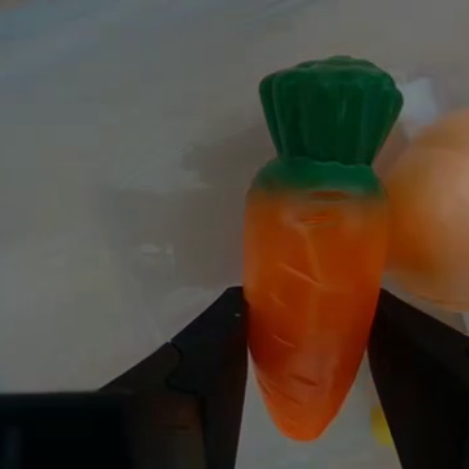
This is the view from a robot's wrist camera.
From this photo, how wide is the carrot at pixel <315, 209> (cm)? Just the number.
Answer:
3
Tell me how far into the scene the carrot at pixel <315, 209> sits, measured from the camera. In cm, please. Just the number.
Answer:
8
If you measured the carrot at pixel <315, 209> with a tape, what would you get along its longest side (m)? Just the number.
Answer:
0.09
